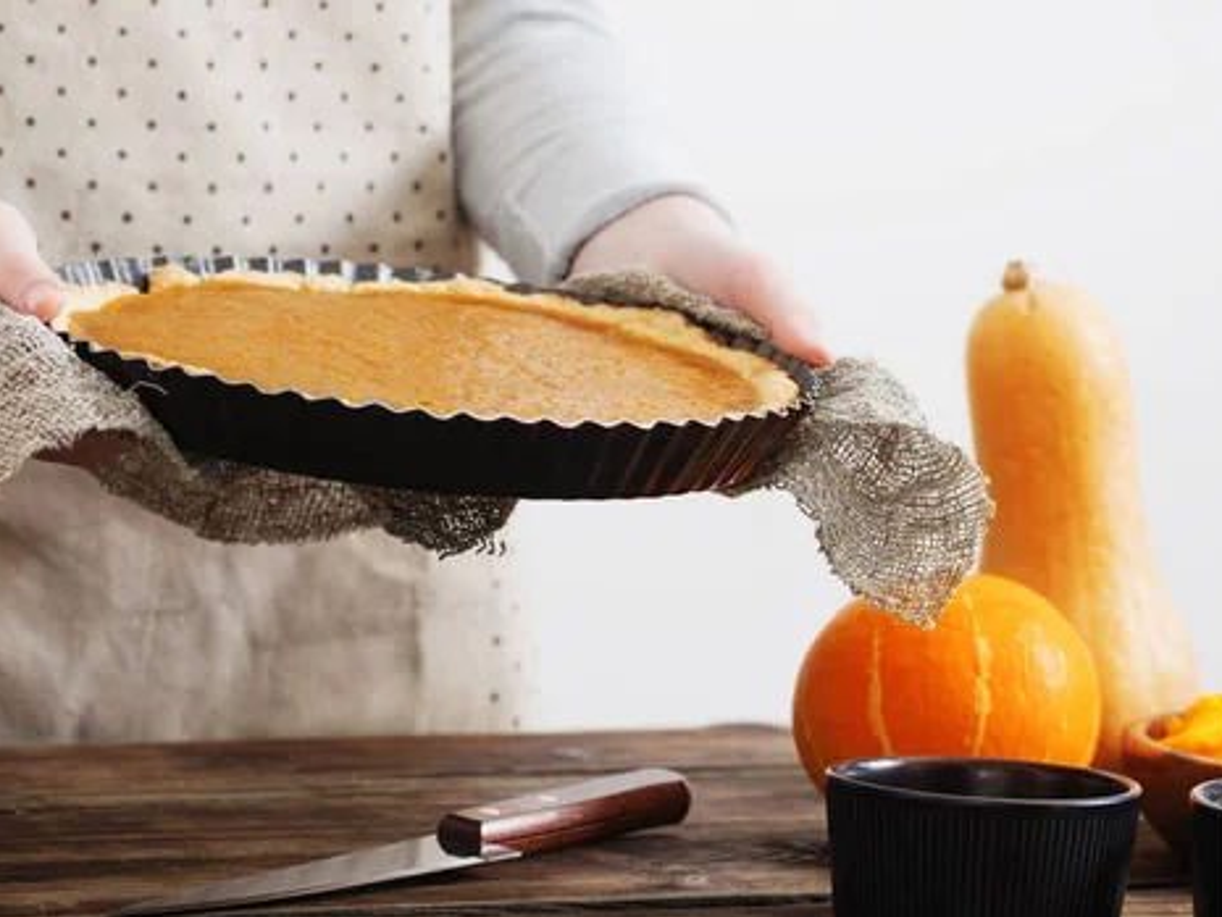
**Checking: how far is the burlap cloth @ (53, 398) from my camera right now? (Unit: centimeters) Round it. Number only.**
100

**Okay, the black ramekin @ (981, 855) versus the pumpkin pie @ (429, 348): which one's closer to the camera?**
black ramekin

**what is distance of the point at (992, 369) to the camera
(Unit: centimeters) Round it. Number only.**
125

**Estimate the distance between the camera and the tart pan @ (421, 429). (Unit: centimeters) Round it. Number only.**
99

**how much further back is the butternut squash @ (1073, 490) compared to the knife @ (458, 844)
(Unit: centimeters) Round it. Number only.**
19

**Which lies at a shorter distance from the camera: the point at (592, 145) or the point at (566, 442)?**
point at (566, 442)

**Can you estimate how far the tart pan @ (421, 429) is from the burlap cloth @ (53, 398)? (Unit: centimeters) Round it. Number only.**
12

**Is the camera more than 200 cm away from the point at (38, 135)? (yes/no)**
No

